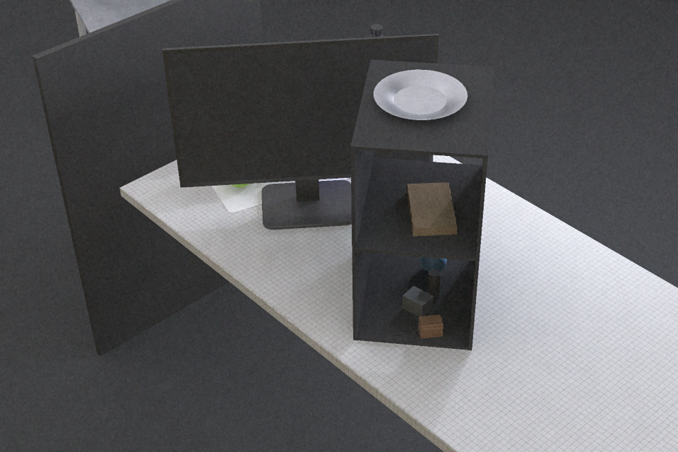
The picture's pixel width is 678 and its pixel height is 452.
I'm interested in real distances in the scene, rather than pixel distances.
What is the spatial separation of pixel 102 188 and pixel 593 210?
1763 millimetres

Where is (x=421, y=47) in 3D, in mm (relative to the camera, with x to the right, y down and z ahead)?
(179, -385, 2406)

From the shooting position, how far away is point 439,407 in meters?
2.162

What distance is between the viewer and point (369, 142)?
2.010m

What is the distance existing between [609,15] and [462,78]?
3077 millimetres

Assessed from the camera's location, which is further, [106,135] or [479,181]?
[106,135]

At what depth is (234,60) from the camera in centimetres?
239.1

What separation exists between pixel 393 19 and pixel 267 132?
2.639 meters

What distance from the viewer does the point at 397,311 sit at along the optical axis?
7.755ft

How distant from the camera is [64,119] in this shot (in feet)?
9.494

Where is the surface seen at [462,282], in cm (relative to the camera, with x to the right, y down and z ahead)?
(27.0, 12.4, 243.0)

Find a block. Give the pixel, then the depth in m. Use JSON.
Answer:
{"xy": [430, 326], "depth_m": 2.279}

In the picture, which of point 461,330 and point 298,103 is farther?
point 298,103

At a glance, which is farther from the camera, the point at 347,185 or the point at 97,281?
the point at 97,281

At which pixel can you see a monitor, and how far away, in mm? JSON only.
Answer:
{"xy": [280, 119], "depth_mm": 2494}

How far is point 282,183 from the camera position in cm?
271.5

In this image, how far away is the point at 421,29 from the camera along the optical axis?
494.6cm

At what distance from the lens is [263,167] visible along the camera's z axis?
8.447ft

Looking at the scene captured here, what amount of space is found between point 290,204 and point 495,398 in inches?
29.26
